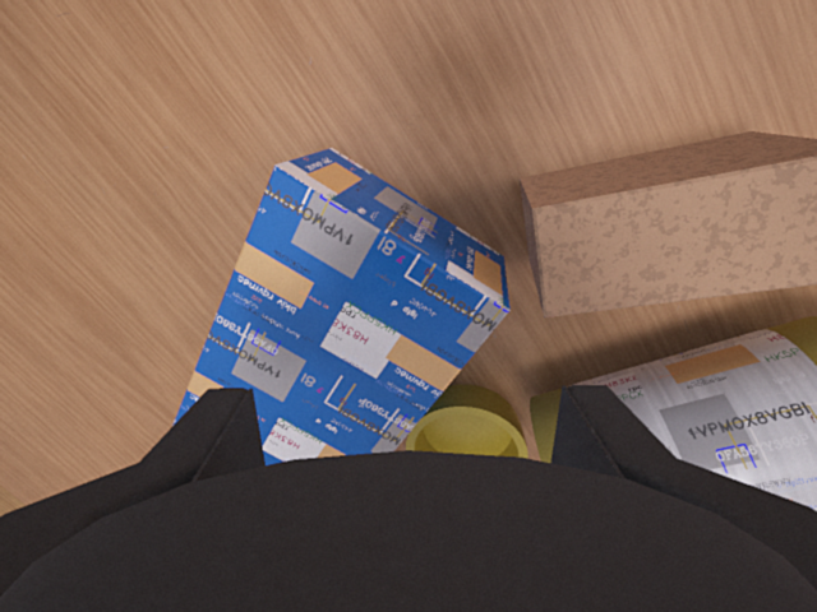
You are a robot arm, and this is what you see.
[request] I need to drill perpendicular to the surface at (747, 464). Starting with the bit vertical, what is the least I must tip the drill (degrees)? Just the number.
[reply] 32
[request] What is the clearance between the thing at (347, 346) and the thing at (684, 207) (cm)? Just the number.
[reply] 0.9
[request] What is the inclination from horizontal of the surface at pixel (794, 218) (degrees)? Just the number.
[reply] 0
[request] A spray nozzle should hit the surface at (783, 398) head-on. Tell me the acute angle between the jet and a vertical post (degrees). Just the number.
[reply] 61
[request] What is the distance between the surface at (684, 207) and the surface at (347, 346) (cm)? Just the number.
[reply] 10.0
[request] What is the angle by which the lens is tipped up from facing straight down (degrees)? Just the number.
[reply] 28
